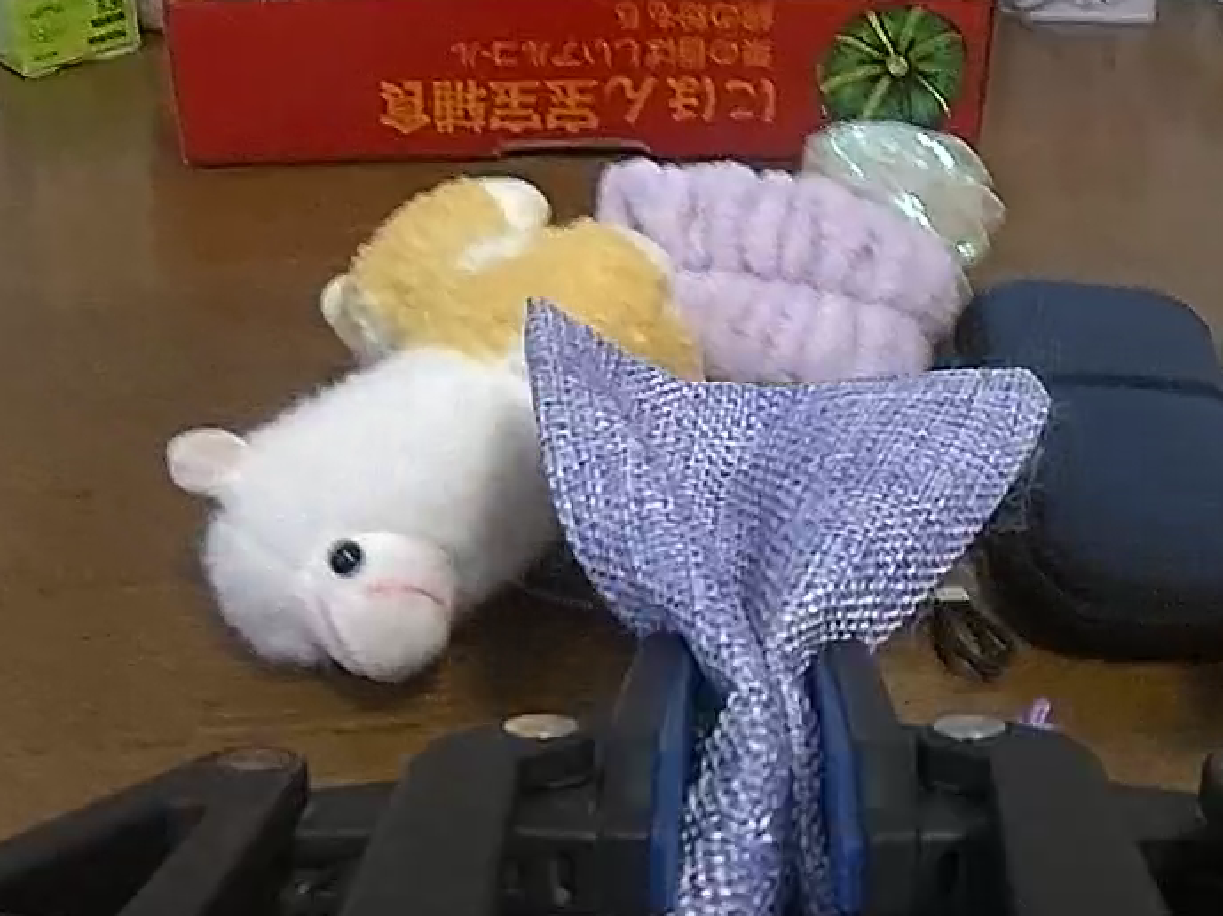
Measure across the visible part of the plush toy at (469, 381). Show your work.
Physical span ≈ 11.5 cm
Edges: (231, 627), (617, 230)
Span in pixels = √((617 − 231)² + (627 − 230)²) = 554 px
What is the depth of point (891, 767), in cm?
10.5
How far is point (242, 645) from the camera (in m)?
0.26
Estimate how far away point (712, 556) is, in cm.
16.2
